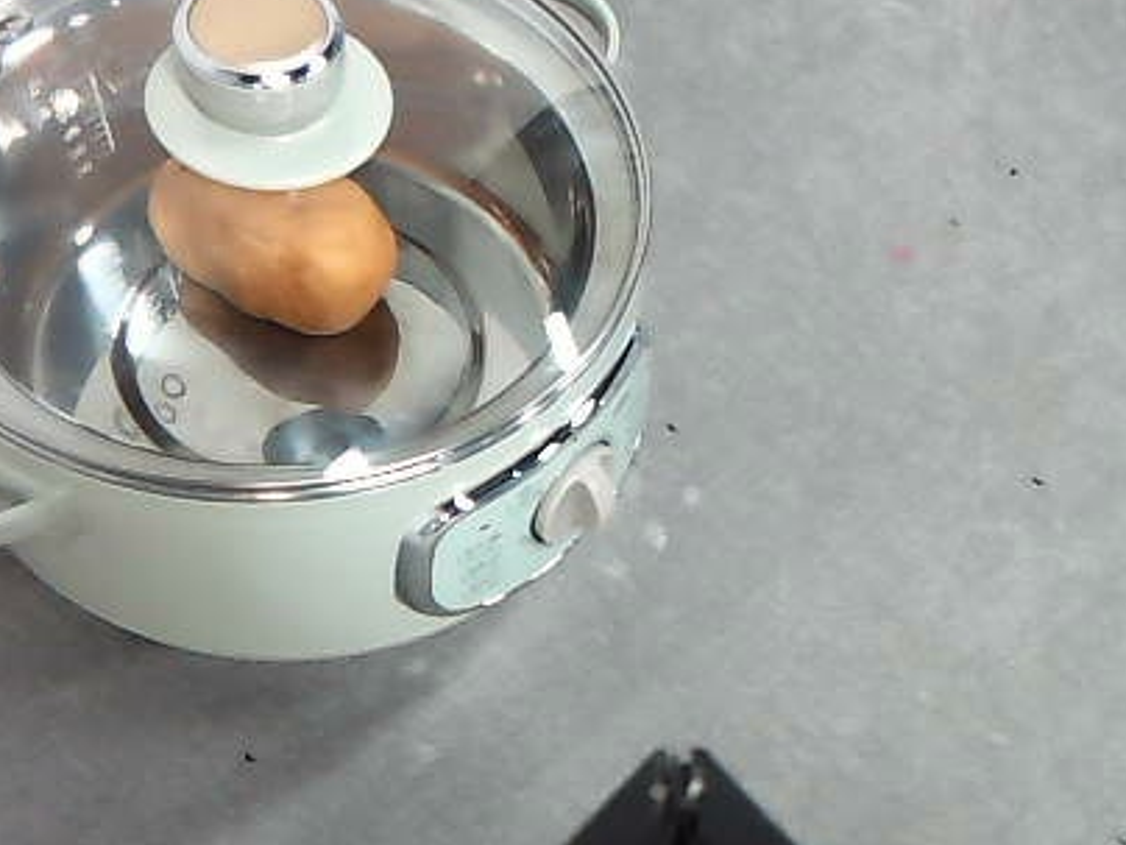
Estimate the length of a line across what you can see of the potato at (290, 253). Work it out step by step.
Actual size ≈ 8.3 cm
Opposite edges: (156, 238), (397, 265)
Apparent size = √((397 - 156)² + (265 - 238)²) = 243 px
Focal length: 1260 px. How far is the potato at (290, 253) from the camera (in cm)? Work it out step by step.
Distance = focal length × actual size / apparent size = 1260 × 8.3 / 243 = 43.0 cm
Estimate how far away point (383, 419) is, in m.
0.468
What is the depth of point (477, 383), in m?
0.481
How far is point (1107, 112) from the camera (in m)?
0.678
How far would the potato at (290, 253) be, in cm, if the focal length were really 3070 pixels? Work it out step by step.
Distance = focal length × actual size / apparent size = 3070 × 8.3 / 243 = 104.9 cm
